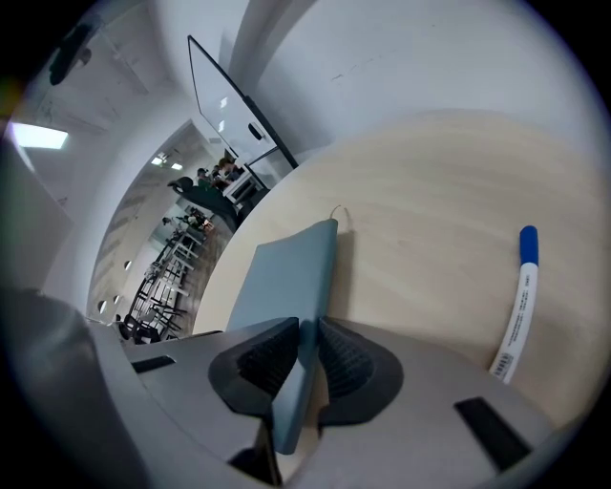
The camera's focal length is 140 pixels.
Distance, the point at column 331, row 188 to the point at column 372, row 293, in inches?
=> Close to 8.8in.
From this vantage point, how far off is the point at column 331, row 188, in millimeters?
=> 276mm, roughly.
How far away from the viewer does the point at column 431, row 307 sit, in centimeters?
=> Roughly 8.4cm from the viewpoint.
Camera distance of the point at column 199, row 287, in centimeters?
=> The depth is 253.9cm.
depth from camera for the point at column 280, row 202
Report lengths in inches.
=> Somewhere near 15.2in.
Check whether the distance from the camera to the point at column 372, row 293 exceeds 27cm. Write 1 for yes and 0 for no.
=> 0
